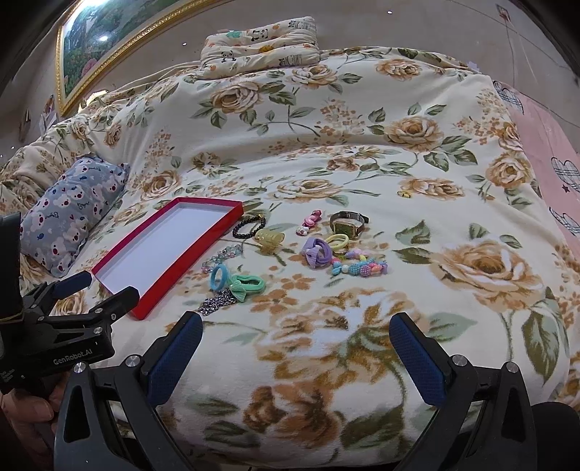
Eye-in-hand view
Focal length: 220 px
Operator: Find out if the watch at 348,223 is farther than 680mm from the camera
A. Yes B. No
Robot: B
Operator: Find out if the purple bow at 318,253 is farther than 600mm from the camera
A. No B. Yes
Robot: A
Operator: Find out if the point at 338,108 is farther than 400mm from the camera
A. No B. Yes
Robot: B
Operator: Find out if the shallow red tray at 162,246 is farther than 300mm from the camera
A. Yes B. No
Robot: A
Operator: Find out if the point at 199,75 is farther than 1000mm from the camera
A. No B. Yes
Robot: A
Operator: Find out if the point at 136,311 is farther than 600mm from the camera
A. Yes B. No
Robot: B
